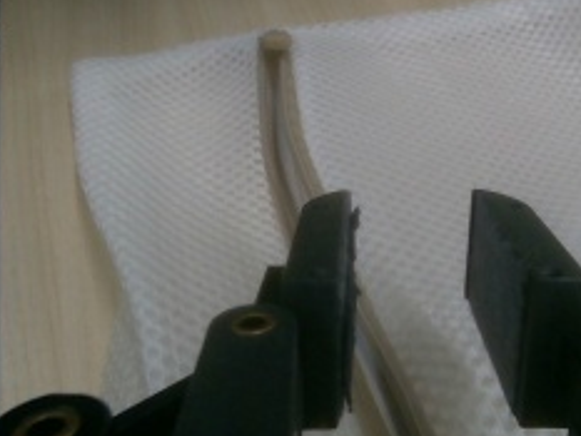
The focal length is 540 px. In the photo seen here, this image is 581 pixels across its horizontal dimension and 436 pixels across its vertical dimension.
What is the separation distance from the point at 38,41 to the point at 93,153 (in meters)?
0.071

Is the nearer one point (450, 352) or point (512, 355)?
point (512, 355)

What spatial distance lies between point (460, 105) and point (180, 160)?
0.337 feet

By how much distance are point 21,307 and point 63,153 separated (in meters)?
0.057

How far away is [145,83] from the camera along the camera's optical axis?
209 millimetres

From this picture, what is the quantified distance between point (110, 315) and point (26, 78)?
0.354 feet

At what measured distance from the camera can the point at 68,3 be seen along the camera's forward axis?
0.243 m

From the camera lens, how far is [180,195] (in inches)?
7.23

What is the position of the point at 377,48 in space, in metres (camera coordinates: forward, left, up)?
(0.215, -0.036, 0.069)

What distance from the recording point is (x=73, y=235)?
0.186m

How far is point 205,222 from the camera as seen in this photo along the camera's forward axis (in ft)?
0.583

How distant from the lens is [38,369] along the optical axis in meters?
0.165

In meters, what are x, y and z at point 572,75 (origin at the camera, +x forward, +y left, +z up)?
(0.199, -0.111, 0.056)

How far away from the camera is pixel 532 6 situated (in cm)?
21.7

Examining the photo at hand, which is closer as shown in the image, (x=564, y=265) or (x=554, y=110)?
(x=564, y=265)

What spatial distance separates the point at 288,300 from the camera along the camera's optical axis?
2.94 inches

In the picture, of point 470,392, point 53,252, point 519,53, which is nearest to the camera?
point 470,392

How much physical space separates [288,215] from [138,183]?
52mm

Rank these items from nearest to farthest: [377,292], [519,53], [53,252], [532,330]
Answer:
[532,330], [377,292], [53,252], [519,53]

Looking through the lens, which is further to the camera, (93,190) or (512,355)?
(93,190)

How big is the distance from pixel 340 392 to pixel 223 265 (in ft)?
0.317

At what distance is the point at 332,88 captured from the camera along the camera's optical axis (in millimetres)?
204

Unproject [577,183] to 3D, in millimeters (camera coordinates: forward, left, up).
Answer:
(169, -95, 11)
